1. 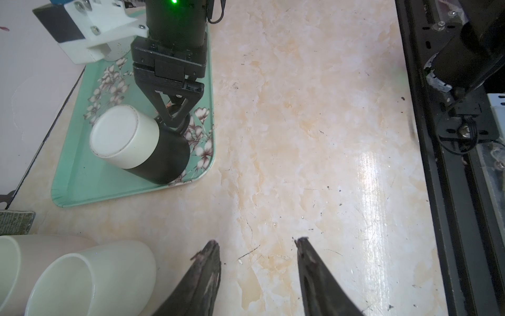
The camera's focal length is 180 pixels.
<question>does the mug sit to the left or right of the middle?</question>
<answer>Left.</answer>
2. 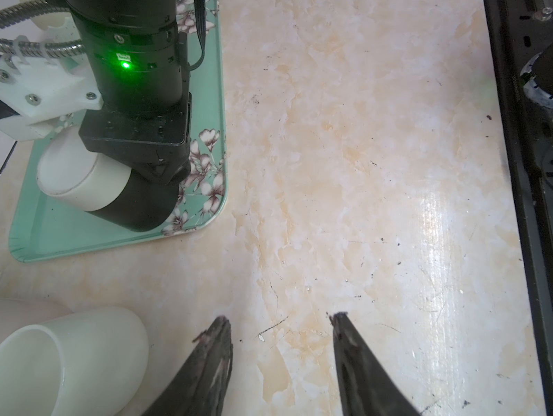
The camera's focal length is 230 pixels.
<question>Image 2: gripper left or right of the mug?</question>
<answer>Right.</answer>
